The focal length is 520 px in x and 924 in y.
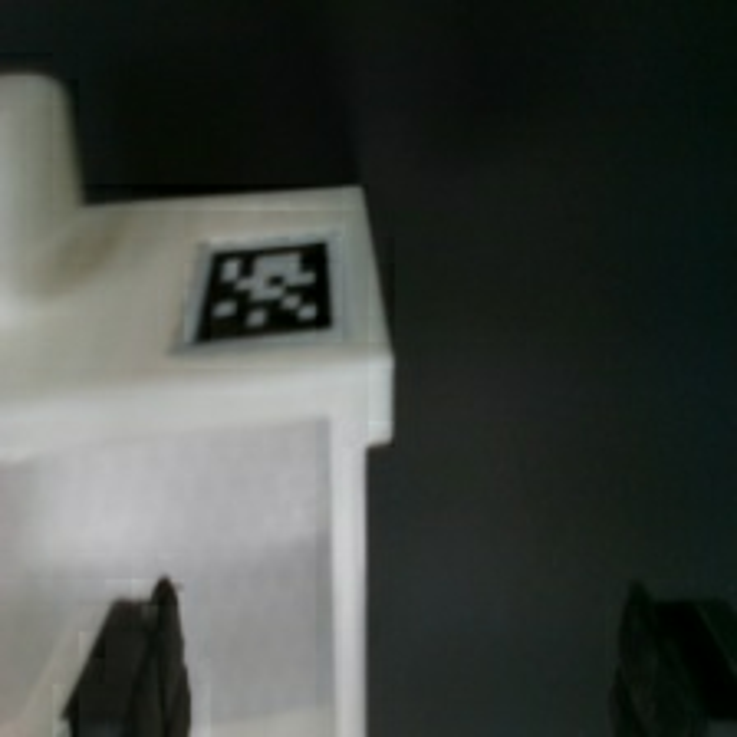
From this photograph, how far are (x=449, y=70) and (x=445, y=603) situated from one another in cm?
7.6

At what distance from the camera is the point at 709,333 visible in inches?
4.74

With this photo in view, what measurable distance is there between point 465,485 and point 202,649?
7.0 centimetres

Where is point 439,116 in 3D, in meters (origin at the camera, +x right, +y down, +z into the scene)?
(0.013, -0.027, 0.102)

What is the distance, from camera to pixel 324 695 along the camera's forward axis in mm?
139

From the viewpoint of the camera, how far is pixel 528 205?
10.8 cm

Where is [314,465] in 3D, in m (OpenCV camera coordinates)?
(-0.013, 0.014, 0.122)

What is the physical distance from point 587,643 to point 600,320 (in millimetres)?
57

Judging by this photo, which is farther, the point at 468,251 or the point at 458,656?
the point at 458,656

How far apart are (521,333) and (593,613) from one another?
0.056 m

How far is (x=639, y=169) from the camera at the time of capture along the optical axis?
0.109 metres

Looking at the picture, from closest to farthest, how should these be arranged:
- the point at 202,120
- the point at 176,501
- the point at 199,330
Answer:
the point at 199,330, the point at 202,120, the point at 176,501

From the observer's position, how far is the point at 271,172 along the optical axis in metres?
0.102

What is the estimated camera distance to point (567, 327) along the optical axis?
0.117m

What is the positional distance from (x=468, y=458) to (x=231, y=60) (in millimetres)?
72

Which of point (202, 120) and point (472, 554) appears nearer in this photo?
point (202, 120)

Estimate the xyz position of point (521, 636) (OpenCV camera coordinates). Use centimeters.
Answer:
(4.1, 4.2, 14.1)

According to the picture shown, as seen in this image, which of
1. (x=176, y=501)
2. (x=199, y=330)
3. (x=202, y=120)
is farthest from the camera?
(x=176, y=501)

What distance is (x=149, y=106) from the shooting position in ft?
0.319

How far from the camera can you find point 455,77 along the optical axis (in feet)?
0.329

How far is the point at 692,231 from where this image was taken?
0.372 ft

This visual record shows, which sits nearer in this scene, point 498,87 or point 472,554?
point 498,87
